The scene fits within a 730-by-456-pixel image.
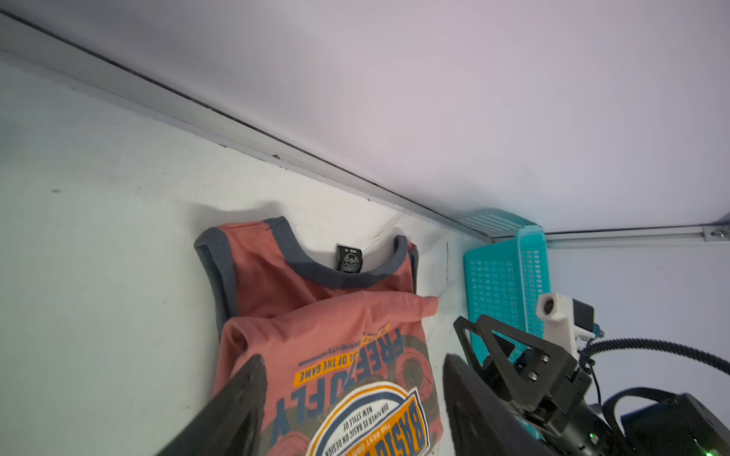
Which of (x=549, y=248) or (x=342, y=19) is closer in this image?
(x=342, y=19)

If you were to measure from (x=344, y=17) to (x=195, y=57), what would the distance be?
0.327 feet

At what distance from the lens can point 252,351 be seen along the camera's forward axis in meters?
0.17

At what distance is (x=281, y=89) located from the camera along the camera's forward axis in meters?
0.19

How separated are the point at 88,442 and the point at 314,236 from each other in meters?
0.18

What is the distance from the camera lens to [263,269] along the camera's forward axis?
213mm

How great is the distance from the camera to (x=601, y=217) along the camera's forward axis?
0.48m

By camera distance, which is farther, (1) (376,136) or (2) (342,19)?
(1) (376,136)

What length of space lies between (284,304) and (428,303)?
0.19m

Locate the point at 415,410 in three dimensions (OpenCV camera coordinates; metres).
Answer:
(0.066, 0.212, 0.311)

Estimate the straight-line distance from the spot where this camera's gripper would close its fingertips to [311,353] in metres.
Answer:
0.14

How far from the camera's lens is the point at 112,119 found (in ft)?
0.51

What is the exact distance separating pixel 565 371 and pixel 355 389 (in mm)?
202

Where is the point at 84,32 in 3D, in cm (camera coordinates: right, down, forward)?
(-15.7, -10.3, 14.4)

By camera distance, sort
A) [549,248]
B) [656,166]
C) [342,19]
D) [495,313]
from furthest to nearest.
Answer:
[549,248]
[495,313]
[656,166]
[342,19]

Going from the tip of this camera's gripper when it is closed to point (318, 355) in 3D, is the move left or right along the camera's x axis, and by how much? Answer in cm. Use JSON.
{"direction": "left", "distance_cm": 3.7}

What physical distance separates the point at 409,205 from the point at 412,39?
260 millimetres

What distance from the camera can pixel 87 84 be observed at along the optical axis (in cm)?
15.1

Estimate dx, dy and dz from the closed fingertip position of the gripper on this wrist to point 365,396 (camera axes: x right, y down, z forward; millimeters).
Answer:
(4, 117, 170)

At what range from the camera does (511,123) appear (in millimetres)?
212

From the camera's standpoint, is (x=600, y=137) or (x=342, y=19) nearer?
(x=342, y=19)

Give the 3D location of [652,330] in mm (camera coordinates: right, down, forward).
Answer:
(572, 193, 500)

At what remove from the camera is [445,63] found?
0.16 meters

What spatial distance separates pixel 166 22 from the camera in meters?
0.14

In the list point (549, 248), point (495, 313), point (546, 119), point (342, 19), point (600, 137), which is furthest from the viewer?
point (549, 248)

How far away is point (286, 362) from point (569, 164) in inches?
13.22

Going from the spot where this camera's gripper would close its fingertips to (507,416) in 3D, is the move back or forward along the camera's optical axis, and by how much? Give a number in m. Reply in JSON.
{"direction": "back", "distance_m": 0.029}
